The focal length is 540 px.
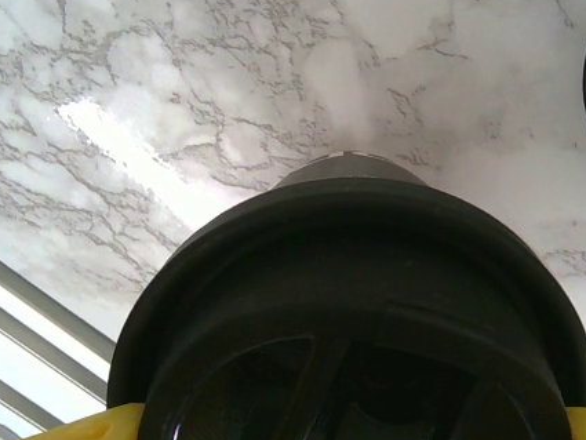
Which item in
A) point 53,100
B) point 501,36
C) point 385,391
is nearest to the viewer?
point 385,391

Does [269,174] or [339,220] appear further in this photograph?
[269,174]

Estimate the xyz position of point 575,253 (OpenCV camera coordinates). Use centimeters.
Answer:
(11.1, 1.3, 20.3)

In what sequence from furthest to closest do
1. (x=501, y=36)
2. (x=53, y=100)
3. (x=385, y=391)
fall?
1. (x=53, y=100)
2. (x=501, y=36)
3. (x=385, y=391)

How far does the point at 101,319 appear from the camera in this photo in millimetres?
230

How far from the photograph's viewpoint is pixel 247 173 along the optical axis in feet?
0.678

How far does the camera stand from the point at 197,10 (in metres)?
0.192

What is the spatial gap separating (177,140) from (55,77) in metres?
0.047

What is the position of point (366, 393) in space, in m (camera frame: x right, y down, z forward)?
(0.011, 0.027, 0.083)

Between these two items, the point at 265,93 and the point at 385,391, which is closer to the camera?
the point at 385,391

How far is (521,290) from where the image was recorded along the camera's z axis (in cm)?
8.8

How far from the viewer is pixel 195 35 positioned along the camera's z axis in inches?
7.65

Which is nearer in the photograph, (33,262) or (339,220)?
(339,220)

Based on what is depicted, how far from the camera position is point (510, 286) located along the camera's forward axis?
8.7 centimetres

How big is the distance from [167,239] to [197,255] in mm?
132

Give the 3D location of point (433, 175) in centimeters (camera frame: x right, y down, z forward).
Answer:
(5.3, -1.7, 20.0)

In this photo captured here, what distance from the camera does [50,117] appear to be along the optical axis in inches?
8.19

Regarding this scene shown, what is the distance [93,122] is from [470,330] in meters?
0.174

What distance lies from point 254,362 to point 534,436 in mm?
44

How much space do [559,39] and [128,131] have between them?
158 millimetres

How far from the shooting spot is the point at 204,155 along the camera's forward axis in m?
0.206

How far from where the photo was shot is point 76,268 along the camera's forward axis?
8.85 inches

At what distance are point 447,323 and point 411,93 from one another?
137mm
